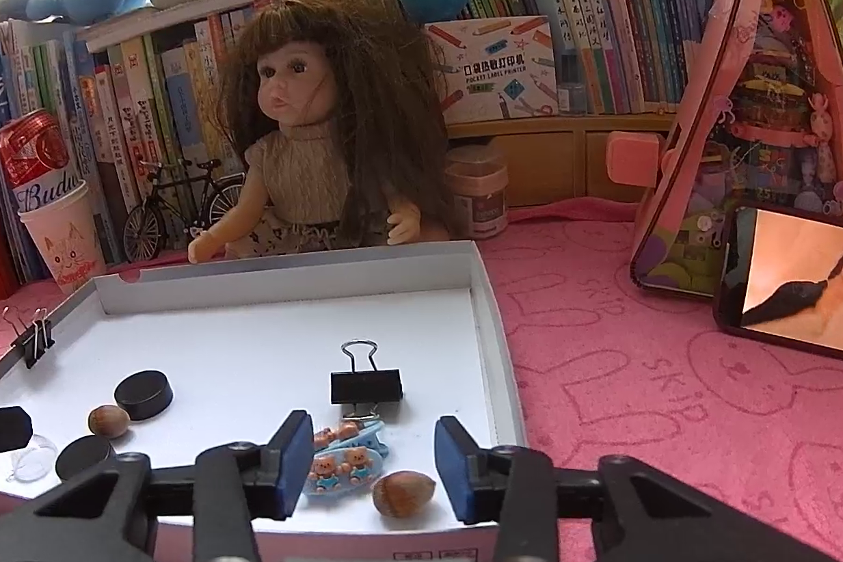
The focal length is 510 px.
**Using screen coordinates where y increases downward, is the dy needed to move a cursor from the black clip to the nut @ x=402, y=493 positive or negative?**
positive

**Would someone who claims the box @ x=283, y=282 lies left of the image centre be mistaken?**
no

